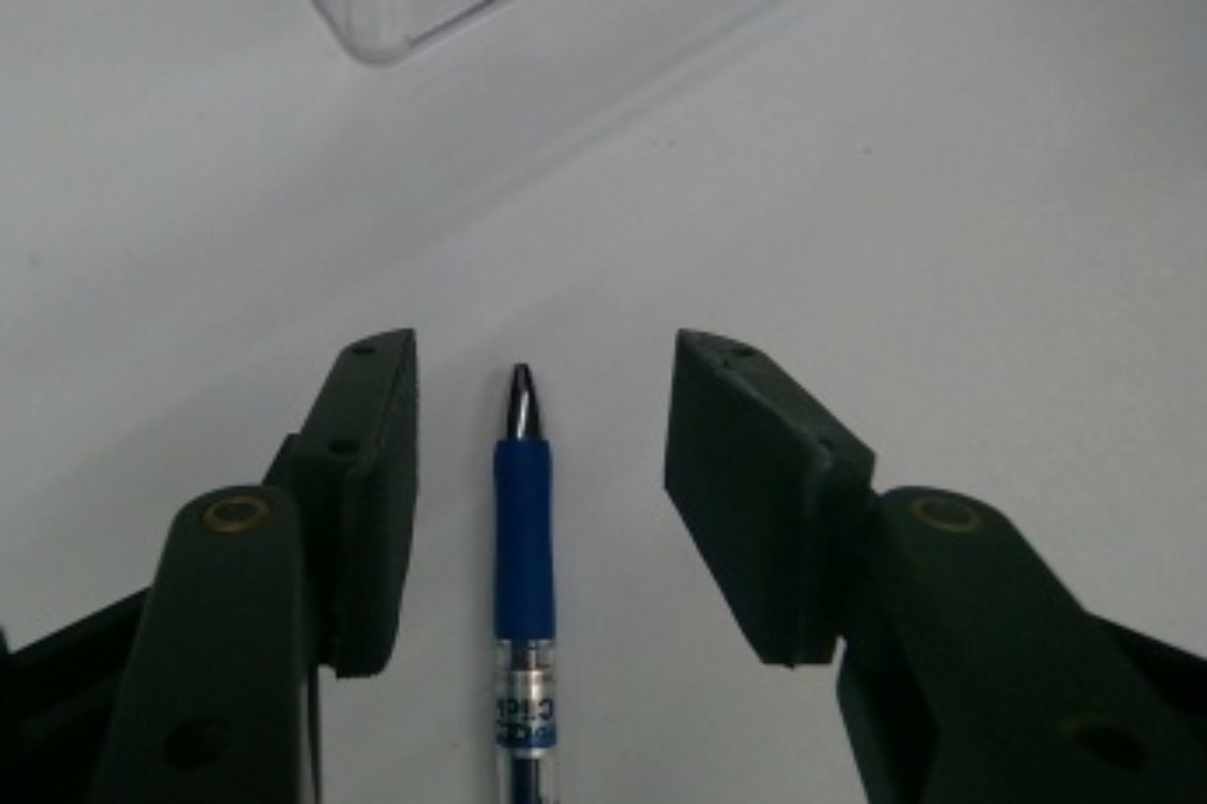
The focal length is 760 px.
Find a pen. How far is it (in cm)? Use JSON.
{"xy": [523, 456], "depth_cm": 14.8}
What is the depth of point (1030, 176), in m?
0.188
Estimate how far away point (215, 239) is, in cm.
16.1
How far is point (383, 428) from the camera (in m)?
0.083
